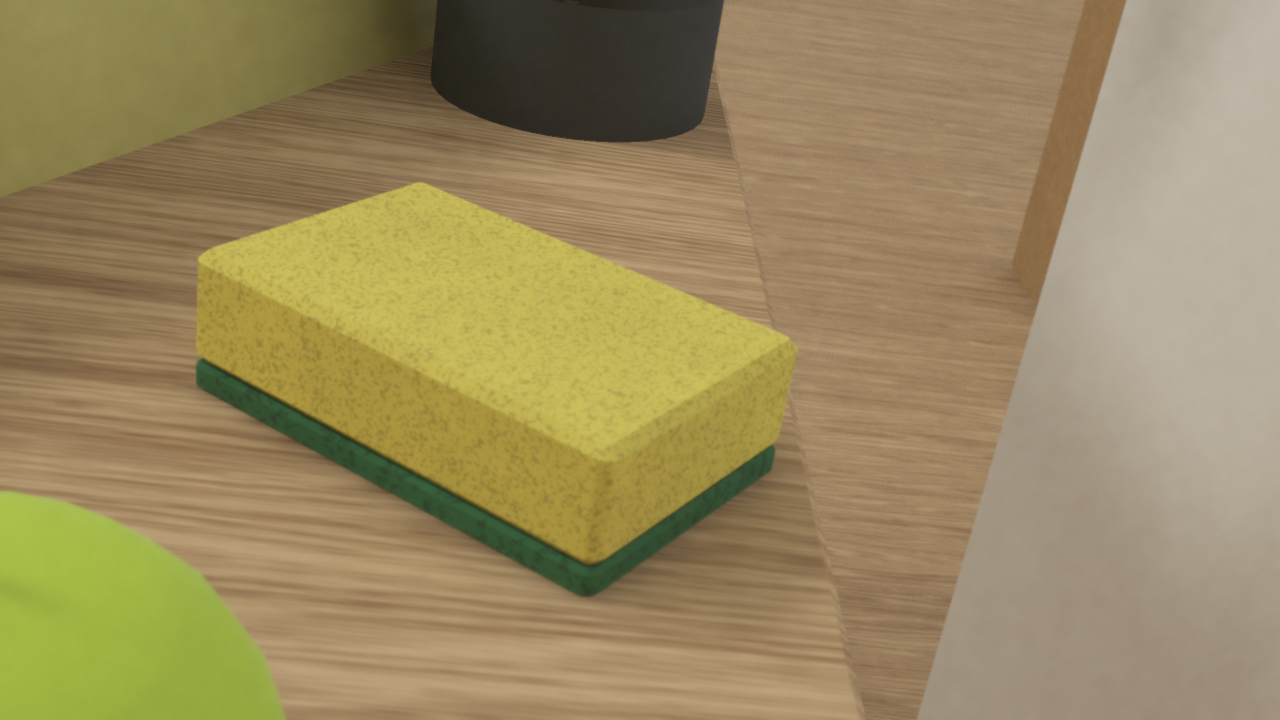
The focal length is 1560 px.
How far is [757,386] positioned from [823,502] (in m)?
1.46

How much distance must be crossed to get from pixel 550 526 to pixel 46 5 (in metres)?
0.19

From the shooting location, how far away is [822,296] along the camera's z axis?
7.304 ft

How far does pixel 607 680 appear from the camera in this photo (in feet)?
0.80

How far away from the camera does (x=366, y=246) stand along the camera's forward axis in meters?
0.30

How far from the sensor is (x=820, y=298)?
87.36 inches

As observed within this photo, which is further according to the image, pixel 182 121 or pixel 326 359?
pixel 182 121

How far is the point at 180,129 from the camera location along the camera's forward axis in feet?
1.37

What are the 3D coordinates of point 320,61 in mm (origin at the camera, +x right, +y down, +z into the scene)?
(-95, -89, 467)

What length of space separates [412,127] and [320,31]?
0.04 m

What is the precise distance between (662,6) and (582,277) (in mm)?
170

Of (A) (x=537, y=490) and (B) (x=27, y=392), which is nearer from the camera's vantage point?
(A) (x=537, y=490)

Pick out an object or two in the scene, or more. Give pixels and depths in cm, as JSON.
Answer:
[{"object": "sponge", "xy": [495, 377], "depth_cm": 26.3}]

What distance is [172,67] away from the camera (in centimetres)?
40.7

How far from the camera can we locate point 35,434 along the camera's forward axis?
0.918 feet

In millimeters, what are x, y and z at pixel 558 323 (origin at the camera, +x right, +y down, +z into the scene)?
(-15, -7, 284)

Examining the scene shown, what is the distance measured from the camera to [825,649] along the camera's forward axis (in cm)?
25.8

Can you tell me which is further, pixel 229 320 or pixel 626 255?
pixel 626 255
